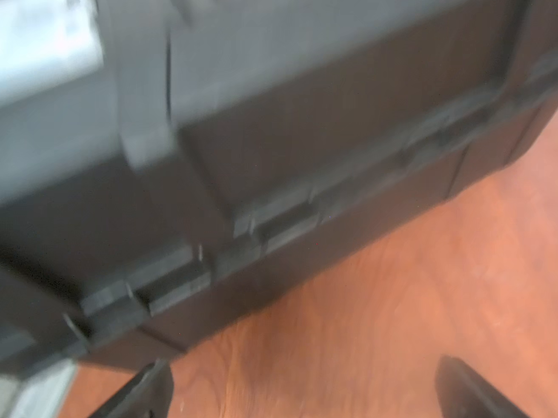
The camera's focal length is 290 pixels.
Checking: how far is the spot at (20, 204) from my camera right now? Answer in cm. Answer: The depth is 9.9 cm.
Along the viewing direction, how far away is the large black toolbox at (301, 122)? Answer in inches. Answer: Close to 4.7 in.
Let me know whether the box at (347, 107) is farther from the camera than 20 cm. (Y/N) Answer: N
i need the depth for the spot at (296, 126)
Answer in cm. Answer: Estimated at 12.1 cm.
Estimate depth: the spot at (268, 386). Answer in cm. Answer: 20.5 cm from the camera.
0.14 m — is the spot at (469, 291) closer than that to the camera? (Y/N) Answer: N
